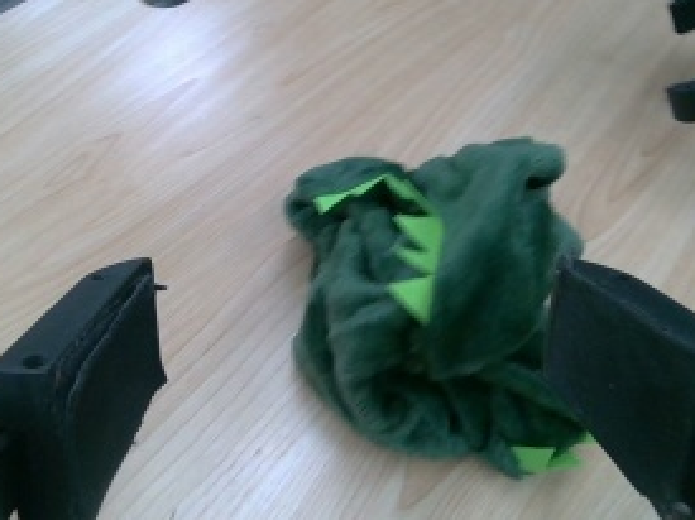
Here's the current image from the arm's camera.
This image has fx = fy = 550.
Query: Quick one: depth of the surface at x=157, y=395? Use inches. Answer in a sentence.
Result: That's 10.4 in.
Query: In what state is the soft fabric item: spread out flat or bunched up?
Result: The fabric item is bunched up.
Query: Which of the surface at x=648, y=162 and the cloth at x=430, y=299 is the camera farther from? Answer in a sentence.
Result: The surface at x=648, y=162 is the more distant one.
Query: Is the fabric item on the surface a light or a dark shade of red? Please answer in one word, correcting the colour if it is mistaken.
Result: Green
Query: How far are the surface at x=577, y=342 and the cloth at x=430, y=299 from each other? Use inches. Tell me briefly.
Result: About 4.4 in.
Query: What's the depth to the surface at x=489, y=220? Use inches. Tell me briefly.
Result: 7.7 in or so.
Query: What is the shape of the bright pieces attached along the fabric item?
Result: The bright pieces are triangular, resembling pointed spikes.
